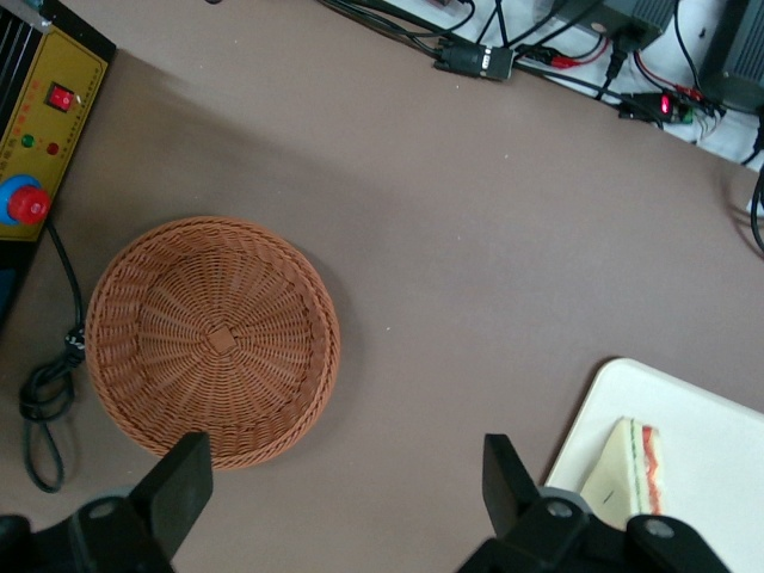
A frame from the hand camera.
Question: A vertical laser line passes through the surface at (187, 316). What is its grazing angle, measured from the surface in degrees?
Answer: 89 degrees.

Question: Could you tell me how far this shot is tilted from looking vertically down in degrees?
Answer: 3 degrees.

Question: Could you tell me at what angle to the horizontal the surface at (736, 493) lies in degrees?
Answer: 0 degrees.

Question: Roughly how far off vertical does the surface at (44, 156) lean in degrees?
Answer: 3 degrees.

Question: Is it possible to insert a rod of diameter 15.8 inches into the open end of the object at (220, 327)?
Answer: No.

